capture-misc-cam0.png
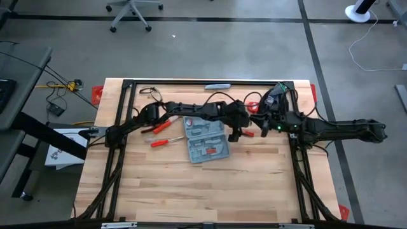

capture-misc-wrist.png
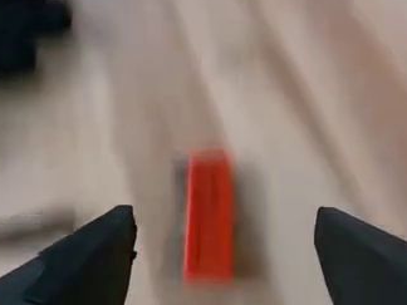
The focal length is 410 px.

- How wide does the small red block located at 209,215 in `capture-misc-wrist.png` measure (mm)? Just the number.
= 19
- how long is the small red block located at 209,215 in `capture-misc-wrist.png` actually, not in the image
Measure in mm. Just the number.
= 54
